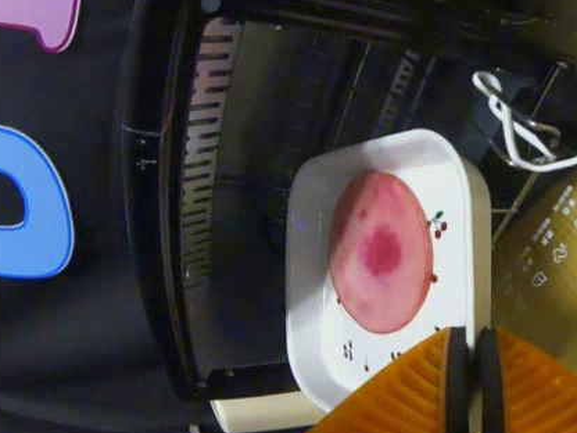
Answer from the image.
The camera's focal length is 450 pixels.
Compare the depth of the spot at (359, 412) and the spot at (172, 149). Which is farther? the spot at (172, 149)
Compare the depth of the white rounded-square plate at (315, 312) and the spot at (129, 45). Which is farther? the white rounded-square plate at (315, 312)
Would you say the spot at (401, 418) lies more than 50mm from where the camera is? yes
How far away from the viewer does the spot at (146, 172) sit? 138mm
From this vantage point, how far off is the spot at (108, 52)? 526mm
